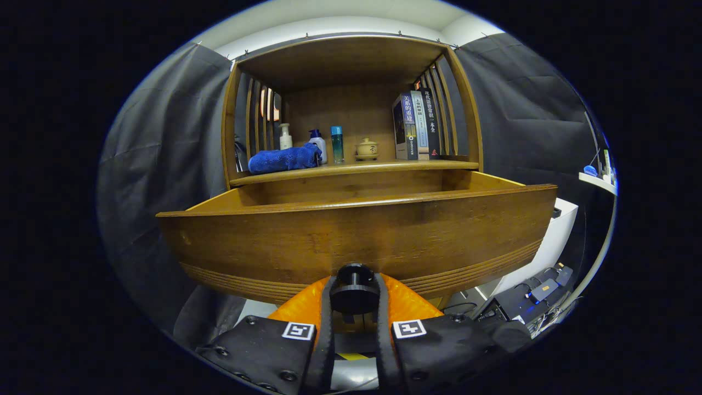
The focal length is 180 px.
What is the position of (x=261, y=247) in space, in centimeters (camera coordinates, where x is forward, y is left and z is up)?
(15.7, 9.3, -4.9)

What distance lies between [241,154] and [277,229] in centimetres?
124.1

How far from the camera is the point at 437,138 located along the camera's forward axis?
0.471 m

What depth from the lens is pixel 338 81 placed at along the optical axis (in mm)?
539

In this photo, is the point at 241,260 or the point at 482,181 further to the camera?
the point at 482,181

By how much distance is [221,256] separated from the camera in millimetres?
161

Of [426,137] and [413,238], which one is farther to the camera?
[426,137]

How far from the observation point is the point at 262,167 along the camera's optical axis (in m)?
0.385

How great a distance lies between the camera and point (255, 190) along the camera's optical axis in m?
0.398

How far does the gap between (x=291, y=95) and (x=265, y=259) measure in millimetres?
753

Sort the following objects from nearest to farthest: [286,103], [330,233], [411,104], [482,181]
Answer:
[330,233] < [482,181] < [411,104] < [286,103]

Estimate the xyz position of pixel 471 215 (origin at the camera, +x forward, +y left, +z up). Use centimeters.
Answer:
(15.0, -11.4, -1.2)

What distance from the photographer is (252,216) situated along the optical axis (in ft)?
0.483

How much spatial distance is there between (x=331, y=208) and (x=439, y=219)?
0.097 m

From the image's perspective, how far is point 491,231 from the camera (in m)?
0.156

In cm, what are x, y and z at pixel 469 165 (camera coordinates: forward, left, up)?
(31.6, -24.1, 9.6)

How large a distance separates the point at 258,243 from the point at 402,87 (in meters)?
0.788

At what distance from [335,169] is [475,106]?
1.140 feet

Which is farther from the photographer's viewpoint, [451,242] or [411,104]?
[411,104]

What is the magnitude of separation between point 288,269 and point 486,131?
1.428 meters

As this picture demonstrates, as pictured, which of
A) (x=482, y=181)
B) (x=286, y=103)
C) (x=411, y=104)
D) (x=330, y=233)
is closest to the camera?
(x=330, y=233)

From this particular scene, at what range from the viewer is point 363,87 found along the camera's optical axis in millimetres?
579

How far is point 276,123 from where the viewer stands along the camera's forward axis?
22.30 inches
